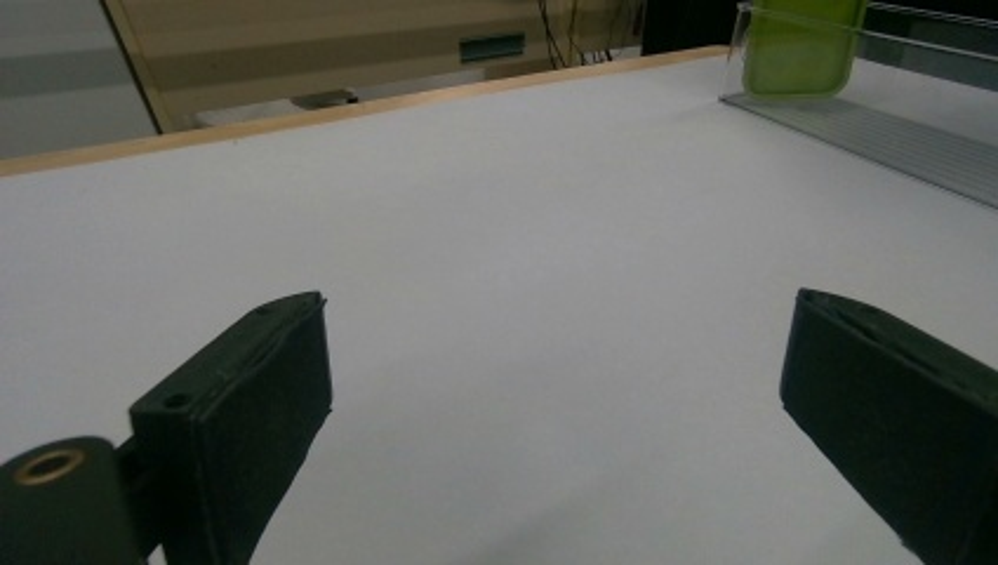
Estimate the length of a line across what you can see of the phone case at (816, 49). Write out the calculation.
Real size ≈ 8.0 cm
Edges: (744, 49), (855, 49)
Size in the image = 855 − 744 = 111 px
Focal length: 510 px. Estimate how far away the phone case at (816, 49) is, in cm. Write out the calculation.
Depth = focal length × real size / size in the image = 510 × 8.0 / 111 = 36.8 cm
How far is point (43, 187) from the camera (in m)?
0.310
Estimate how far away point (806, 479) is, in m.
0.157
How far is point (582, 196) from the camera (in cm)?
30.0
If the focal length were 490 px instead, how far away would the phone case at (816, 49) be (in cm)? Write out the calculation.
Depth = focal length × real size / size in the image = 490 × 8.0 / 111 = 35.3 cm
